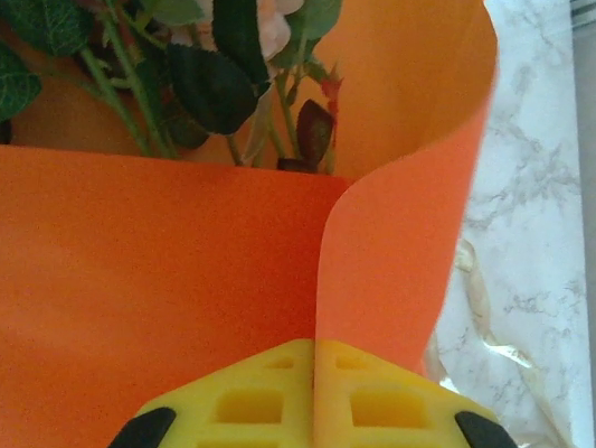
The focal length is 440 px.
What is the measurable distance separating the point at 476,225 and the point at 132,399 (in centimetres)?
30.2

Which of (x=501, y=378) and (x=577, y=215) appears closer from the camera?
(x=501, y=378)

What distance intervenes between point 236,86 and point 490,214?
0.297 meters

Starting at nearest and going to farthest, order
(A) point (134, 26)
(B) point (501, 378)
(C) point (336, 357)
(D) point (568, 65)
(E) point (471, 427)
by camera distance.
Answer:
(E) point (471, 427), (C) point (336, 357), (A) point (134, 26), (B) point (501, 378), (D) point (568, 65)

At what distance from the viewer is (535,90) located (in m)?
0.446

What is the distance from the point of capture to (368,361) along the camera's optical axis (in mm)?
81

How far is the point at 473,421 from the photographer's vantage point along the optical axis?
61 mm

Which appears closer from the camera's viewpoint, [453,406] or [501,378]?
[453,406]

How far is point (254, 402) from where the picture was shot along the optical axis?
7.3 centimetres

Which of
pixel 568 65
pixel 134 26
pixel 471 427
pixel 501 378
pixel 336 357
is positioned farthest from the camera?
pixel 568 65

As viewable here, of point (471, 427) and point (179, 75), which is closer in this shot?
point (471, 427)

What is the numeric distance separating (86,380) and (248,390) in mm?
121

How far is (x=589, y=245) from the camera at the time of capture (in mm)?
550

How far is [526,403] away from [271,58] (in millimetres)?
410

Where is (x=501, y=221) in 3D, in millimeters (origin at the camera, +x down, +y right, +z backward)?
(-3, 187, -395)

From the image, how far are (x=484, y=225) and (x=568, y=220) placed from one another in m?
0.186

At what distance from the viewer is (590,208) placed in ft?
1.793

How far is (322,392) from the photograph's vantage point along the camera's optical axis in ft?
0.229

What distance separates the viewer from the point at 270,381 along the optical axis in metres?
0.074

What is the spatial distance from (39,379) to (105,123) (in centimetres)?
10.3

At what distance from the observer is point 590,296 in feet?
1.809

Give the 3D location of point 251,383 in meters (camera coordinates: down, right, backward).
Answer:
(0.027, -0.008, -0.073)

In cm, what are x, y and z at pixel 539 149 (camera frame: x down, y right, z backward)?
(-7.8, 25.3, -44.8)
